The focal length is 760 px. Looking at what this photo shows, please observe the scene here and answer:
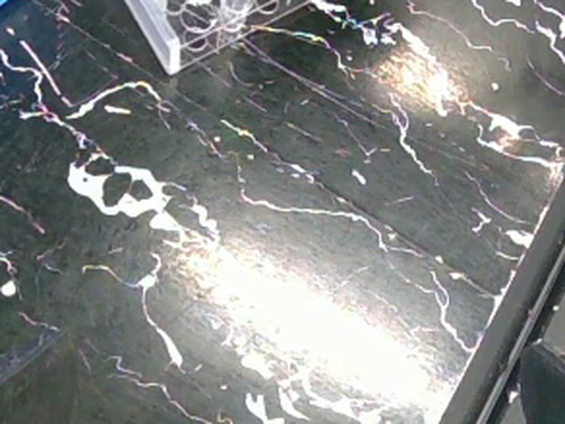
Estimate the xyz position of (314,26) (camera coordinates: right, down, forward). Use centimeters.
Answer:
(1.6, -8.8, 36.6)

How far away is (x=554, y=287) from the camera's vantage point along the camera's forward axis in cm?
36.7

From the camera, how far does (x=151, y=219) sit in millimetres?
337

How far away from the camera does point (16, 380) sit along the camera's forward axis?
11.6 cm

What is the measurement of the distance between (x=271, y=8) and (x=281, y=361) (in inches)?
6.49

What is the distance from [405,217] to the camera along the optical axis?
0.359 m

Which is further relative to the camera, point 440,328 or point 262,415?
point 440,328

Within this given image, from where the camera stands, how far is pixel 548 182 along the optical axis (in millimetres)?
375

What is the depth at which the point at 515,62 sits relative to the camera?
1.255 ft

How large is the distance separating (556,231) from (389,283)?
0.302ft

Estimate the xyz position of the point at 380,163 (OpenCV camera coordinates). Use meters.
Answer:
(0.047, -0.023, 0.361)

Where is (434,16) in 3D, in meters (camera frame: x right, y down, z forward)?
(0.076, -0.097, 0.379)

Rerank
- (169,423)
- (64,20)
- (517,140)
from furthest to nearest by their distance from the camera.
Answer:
1. (517,140)
2. (64,20)
3. (169,423)

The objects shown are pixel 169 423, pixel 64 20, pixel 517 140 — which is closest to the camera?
pixel 169 423

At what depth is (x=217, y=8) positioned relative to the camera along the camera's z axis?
14.11 inches

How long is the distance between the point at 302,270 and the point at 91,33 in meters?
0.142

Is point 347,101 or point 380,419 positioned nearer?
point 380,419

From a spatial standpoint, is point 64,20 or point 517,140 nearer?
point 64,20

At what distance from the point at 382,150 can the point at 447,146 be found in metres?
0.034

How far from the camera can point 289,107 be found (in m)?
0.357

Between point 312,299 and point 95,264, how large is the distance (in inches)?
3.83

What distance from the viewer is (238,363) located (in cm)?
33.4

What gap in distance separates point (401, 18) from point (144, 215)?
158 mm
